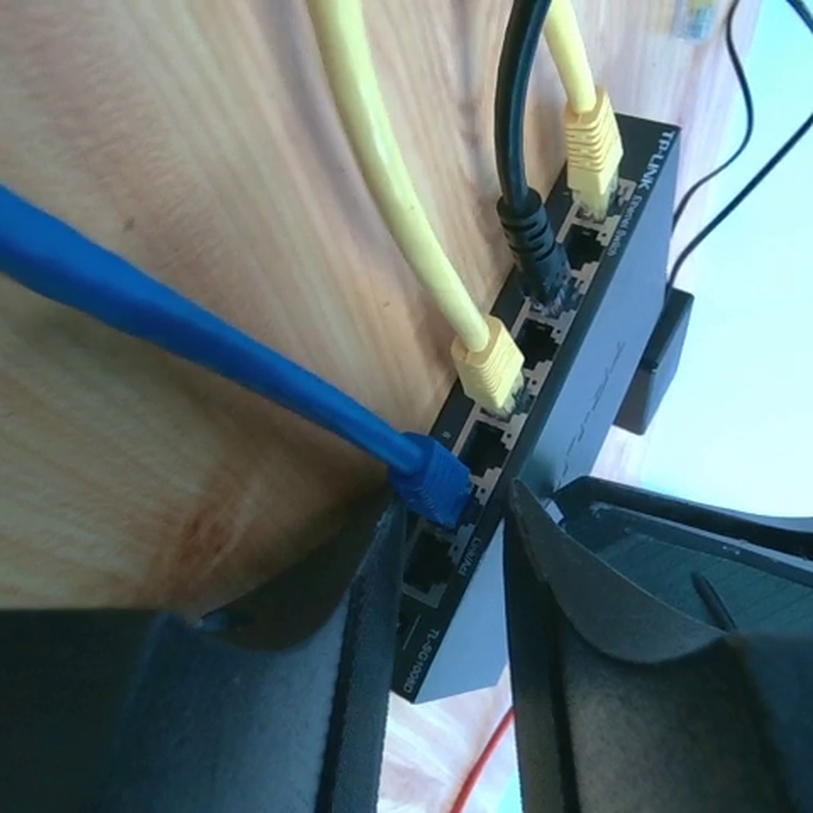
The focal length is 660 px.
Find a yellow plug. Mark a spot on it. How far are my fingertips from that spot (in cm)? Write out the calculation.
Where the fingertips would meet: at (450, 502), depth: about 14.9 cm
Yellow plug: at (486, 363), depth: about 13.5 cm
Forward = object depth - fingertip depth = 13.5 - 14.9 = -1.4 cm
Right of the fingertips: about 0.8 cm
Down from the fingertips: about -3.0 cm
Straight-line distance = sqrt(forward^2 + right^2 + down^2) = sqrt((-1.4)^2 + 0.8^2 + (-3.0)^2) = 3.4 cm
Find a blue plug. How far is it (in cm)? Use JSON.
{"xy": [432, 480], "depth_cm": 12.7}
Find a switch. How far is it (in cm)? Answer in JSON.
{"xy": [571, 424], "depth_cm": 17.7}
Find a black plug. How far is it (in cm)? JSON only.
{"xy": [532, 237], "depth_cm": 13.8}
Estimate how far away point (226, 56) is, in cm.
7.1
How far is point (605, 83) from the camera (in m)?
0.184
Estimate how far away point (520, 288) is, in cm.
16.1
